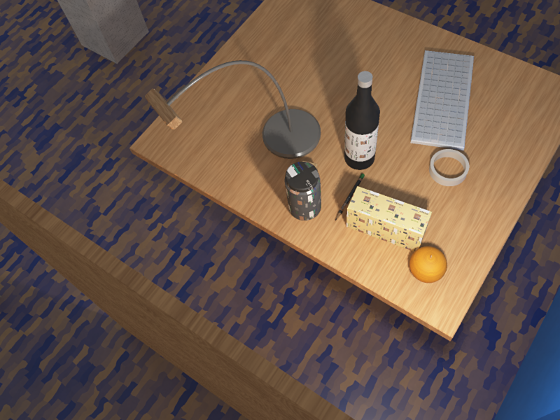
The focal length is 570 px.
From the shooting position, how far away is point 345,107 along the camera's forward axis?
150.5cm

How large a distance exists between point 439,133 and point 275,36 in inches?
22.05

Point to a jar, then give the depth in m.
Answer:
[303,190], 1.233 m

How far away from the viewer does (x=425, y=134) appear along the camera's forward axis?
1425mm

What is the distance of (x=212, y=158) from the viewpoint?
1.466m

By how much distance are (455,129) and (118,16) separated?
1650 millimetres

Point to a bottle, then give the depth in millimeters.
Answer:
[361, 125], 1250 millimeters

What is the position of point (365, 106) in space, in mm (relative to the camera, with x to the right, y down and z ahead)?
(183, -222, 1219)

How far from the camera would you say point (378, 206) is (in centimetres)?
125.3

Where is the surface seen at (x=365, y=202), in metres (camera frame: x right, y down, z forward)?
(0.188, -0.016, 1.261)

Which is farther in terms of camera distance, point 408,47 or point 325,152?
point 408,47

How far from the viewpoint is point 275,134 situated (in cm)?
146.3

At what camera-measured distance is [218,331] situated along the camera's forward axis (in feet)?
2.096

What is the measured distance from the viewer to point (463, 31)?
8.210ft

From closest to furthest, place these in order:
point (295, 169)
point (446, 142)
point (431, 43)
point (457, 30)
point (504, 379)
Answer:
point (295, 169) < point (446, 142) < point (431, 43) < point (504, 379) < point (457, 30)

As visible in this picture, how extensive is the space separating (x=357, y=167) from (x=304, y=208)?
0.647 ft

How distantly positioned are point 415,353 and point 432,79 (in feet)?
2.947

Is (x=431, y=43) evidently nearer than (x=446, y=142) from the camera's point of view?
No

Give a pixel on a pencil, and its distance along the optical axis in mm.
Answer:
(350,195), 1371 mm

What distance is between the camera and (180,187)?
7.391 ft
